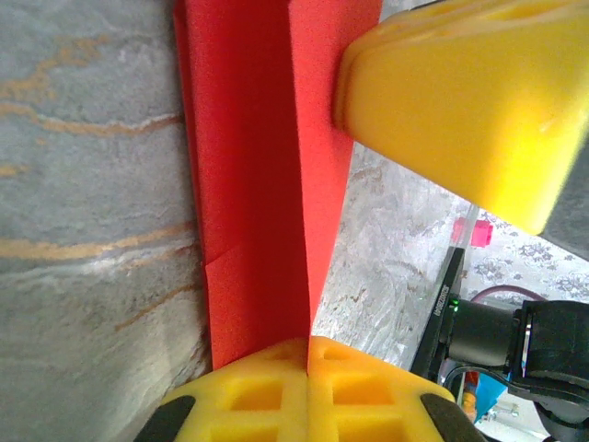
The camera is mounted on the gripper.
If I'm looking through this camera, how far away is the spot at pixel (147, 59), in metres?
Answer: about 0.052 m
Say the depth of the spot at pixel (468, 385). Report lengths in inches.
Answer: about 27.1 in
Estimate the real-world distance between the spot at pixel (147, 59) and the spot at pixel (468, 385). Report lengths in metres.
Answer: about 0.801 m
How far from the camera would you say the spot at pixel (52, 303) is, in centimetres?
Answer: about 4.6 cm
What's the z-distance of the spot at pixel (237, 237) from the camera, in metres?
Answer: about 0.069 m
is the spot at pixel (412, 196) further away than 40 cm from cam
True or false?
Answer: false
